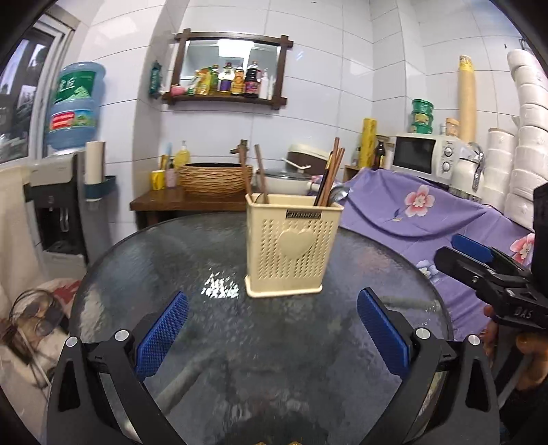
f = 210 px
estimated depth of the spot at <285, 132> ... 50 inches.
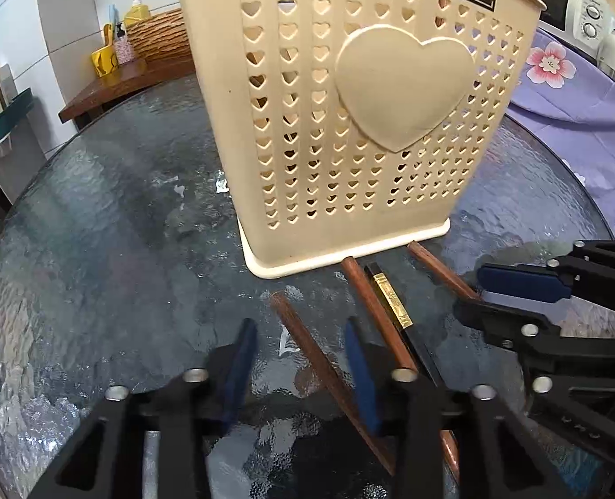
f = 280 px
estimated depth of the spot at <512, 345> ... 3 inches.
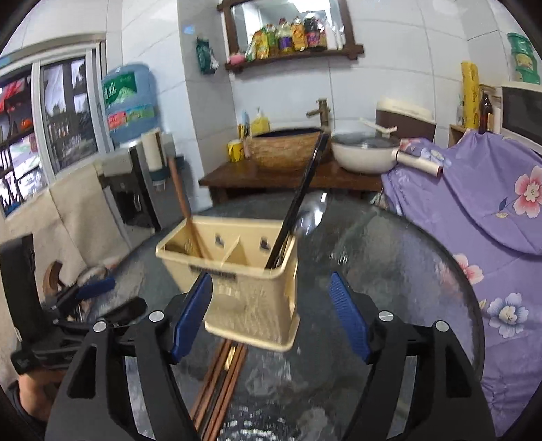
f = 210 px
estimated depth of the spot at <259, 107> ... 43 inches.
